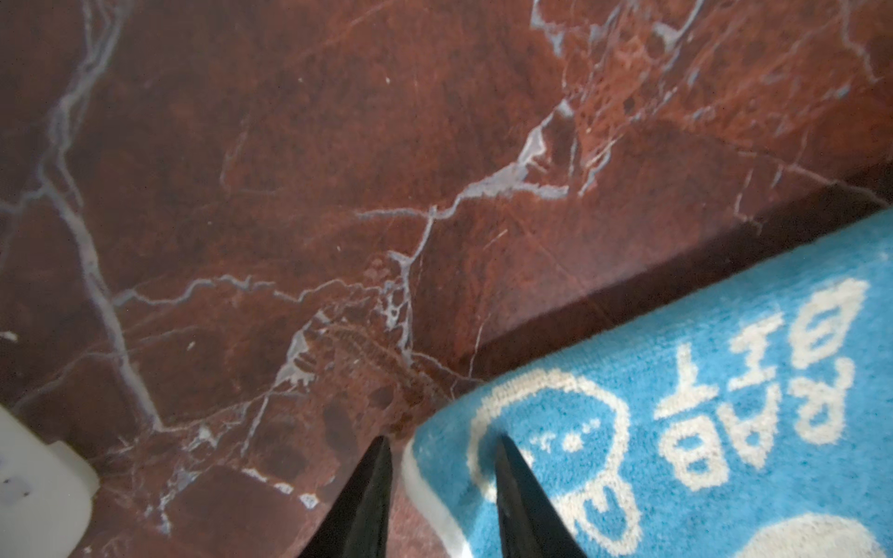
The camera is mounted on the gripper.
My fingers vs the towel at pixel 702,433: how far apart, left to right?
Right: 3.0 in.
